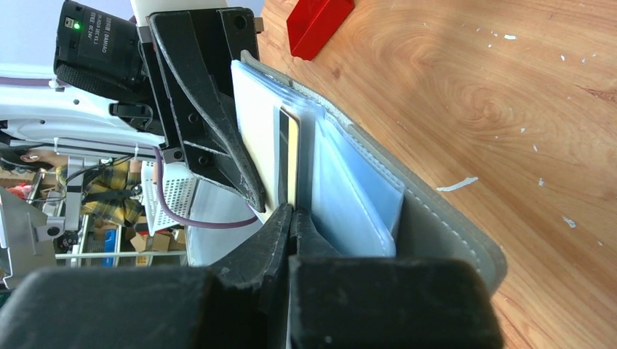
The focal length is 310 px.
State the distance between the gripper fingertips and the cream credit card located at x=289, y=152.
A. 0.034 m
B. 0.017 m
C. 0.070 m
A. 0.034 m
